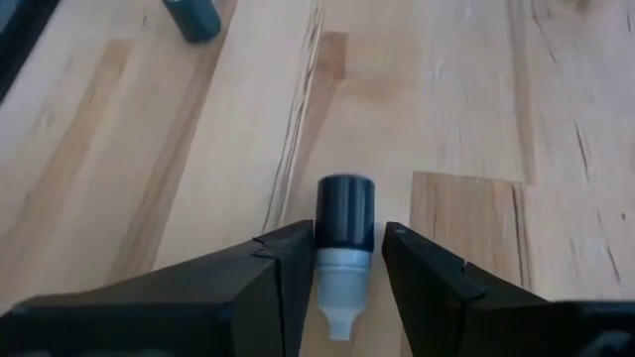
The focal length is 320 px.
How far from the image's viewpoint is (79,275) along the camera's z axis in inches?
4.16

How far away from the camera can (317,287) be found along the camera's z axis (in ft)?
0.322

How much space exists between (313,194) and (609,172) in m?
0.103

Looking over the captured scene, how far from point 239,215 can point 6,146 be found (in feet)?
0.318

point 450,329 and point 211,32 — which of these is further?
point 211,32

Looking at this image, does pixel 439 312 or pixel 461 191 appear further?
pixel 461 191

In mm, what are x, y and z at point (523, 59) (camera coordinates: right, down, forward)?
(79, -47, 126)

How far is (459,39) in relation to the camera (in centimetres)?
13.1

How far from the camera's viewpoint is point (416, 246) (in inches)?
3.34

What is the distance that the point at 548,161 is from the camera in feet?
0.369

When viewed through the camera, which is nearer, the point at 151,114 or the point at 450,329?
the point at 450,329

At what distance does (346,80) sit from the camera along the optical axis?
0.126 metres

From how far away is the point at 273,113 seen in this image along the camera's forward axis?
12.2 centimetres

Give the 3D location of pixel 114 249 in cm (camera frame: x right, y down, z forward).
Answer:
(-7.1, 2.3, 10.8)

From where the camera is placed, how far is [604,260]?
0.101m

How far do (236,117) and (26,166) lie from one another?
3.17 inches

